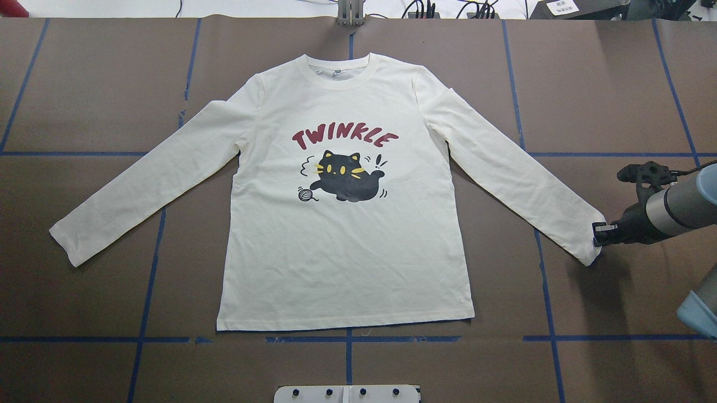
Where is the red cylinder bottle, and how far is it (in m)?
(8, 8), 1.109 m
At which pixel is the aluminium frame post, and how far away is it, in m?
(350, 13), 0.990 m
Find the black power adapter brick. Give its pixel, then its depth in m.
(601, 9), 1.123 m
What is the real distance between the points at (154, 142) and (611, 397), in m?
1.08
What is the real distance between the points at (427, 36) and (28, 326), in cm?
109.4
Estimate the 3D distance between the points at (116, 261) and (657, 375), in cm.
108.9
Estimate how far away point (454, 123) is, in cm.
92.1
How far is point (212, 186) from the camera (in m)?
0.87
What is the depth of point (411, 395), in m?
0.71
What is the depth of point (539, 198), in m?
0.86
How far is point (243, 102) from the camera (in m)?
0.94
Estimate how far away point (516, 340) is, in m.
0.76
